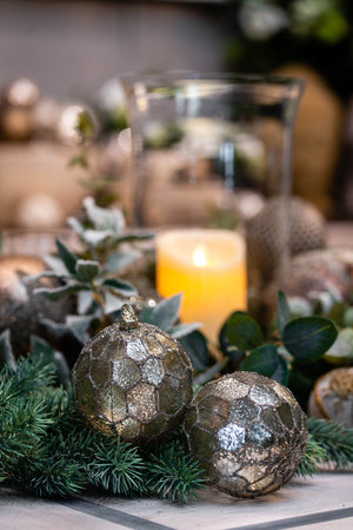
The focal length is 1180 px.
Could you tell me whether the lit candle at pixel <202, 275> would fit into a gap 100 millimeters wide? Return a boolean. True
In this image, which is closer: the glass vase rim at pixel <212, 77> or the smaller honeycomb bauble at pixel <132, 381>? The smaller honeycomb bauble
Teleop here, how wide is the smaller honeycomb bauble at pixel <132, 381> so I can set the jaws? 82 millimeters
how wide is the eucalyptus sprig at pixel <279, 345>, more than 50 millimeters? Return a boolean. True
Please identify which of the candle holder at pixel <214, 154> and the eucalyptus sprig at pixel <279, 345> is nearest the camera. The eucalyptus sprig
